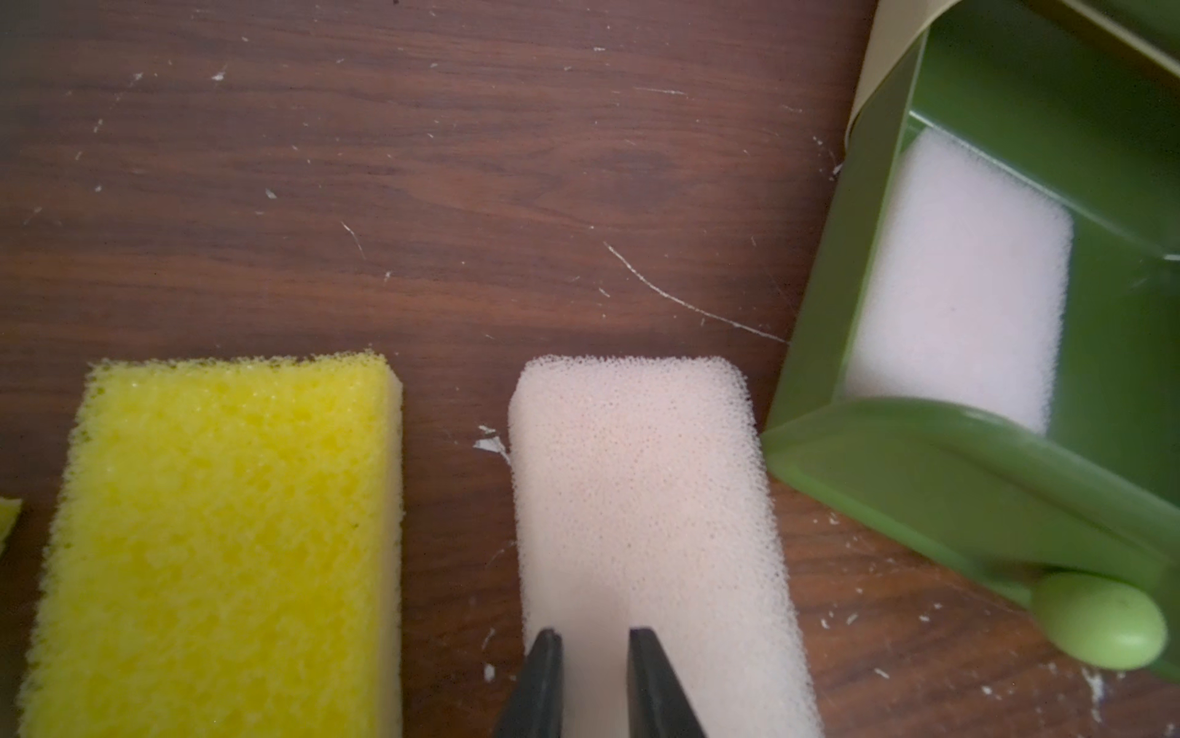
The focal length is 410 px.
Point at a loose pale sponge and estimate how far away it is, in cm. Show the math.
Pixel: (637, 513)
Edges: (519, 559), (779, 539)
Apparent span = √((779 − 519)² + (559 − 539)²) = 261 px
True span ≈ 7.5 cm
Depth = focal length × true span / apparent span = 410 × 7.5 / 261 = 11.8 cm
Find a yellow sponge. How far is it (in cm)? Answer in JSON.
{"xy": [224, 543], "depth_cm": 9.8}
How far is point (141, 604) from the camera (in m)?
0.093
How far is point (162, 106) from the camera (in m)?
0.149
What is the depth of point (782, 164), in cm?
19.5
